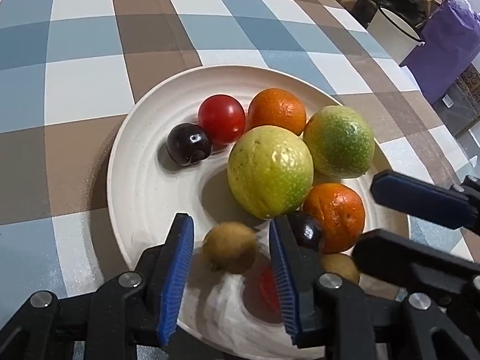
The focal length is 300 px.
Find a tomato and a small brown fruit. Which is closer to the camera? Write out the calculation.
Tomato: at (221, 118), depth ≈ 19.2 cm
Small brown fruit: at (230, 246), depth ≈ 13.9 cm
Compare the depths: 13.9 < 19.2
Answer: small brown fruit
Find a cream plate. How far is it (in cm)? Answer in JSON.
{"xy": [142, 181], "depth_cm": 17.4}
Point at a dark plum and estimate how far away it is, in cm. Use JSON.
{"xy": [306, 230], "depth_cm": 14.7}
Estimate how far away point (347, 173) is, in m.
0.193
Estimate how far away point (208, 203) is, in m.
0.186
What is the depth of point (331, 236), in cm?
16.3
